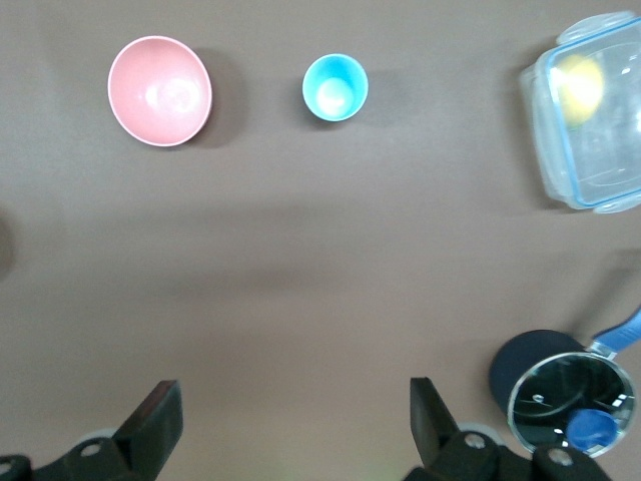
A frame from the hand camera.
- point (83, 426) distance from viewpoint: 66.1 cm
- point (505, 81) distance from viewpoint: 52.2 cm
- point (163, 84) distance from viewpoint: 53.4 cm
- point (122, 192) distance from viewpoint: 57.6 cm
- point (104, 42) distance from viewpoint: 53.2 cm
- point (398, 191) distance from viewpoint: 56.0 cm
